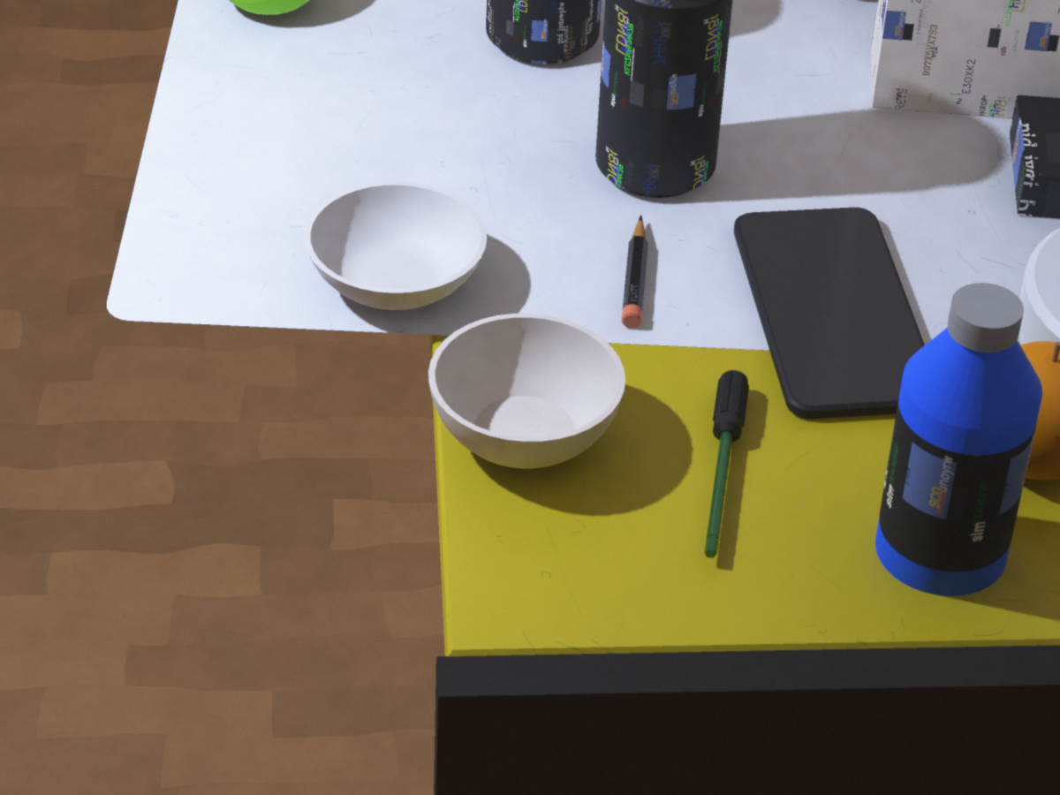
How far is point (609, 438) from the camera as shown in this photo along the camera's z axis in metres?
1.250

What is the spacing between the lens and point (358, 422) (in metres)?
2.580

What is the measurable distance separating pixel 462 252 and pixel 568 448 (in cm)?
16.9

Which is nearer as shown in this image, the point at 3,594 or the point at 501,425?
the point at 501,425

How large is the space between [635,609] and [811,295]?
0.761 feet

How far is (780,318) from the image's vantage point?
4.294 ft

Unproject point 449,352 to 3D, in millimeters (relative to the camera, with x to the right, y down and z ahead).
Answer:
(-38, -21, 1243)

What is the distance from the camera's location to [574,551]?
1192mm

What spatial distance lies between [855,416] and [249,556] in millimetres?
1247

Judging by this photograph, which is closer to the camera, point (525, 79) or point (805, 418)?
point (805, 418)

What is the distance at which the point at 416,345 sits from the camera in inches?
105.15

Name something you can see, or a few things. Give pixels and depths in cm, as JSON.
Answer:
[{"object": "bowl", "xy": [526, 388], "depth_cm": 126.5}, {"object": "bottle", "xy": [960, 449], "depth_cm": 112.3}]

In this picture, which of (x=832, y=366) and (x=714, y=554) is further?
(x=832, y=366)

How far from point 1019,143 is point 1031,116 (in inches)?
0.81

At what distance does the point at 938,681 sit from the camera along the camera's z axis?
0.986 m

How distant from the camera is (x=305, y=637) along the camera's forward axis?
236.2cm

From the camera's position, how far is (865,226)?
1.368 metres

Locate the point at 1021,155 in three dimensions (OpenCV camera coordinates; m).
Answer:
(0.257, -0.127, 1.394)
